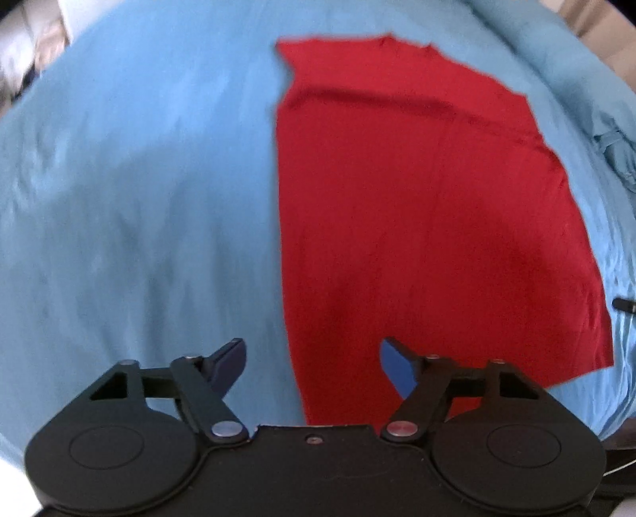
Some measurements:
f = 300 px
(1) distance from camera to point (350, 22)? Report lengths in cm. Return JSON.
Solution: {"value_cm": 39.8}
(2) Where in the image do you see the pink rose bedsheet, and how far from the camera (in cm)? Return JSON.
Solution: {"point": null, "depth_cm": null}
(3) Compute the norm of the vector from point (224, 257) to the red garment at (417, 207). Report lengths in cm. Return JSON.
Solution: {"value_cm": 16.2}
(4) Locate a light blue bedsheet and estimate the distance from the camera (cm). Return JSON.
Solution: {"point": [139, 198], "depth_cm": 20.1}
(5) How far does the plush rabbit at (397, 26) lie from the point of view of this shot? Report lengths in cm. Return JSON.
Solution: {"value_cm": null}
